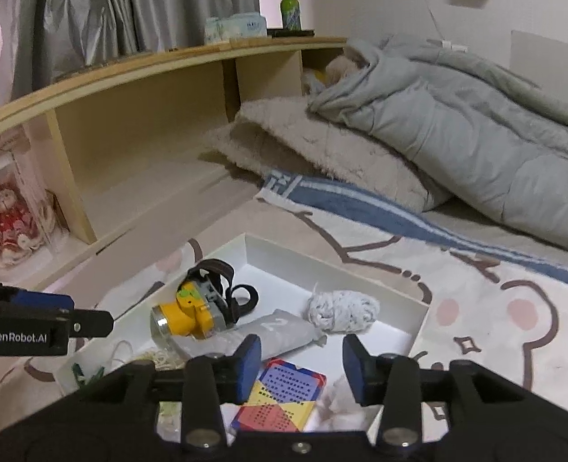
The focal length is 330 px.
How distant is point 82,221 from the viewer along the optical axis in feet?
1.660

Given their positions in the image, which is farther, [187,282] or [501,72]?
[501,72]

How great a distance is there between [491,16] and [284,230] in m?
0.959

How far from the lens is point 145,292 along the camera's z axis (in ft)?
1.317

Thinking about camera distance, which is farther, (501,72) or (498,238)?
(501,72)

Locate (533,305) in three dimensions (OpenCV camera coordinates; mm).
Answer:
(317, 88, 334)

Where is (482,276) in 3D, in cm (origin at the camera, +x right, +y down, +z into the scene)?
(27.0, 5.8, 39.8)

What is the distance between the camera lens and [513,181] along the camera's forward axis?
0.499 metres

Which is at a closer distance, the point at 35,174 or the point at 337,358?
the point at 337,358

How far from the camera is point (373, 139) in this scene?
0.588m

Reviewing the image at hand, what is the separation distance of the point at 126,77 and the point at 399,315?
56.5cm

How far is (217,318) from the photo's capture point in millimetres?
341

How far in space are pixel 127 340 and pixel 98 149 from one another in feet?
1.894

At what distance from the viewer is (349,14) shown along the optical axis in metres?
1.020

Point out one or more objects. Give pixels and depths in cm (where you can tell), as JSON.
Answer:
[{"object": "colourful card box", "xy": [284, 396], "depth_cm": 28.0}, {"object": "crumpled white wad", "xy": [347, 401]}, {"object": "cartoon-print blanket", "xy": [522, 306], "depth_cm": 33.9}]

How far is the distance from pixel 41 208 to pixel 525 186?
87.5 centimetres

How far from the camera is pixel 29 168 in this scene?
46.3 centimetres

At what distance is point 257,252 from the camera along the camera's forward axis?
18.34 inches
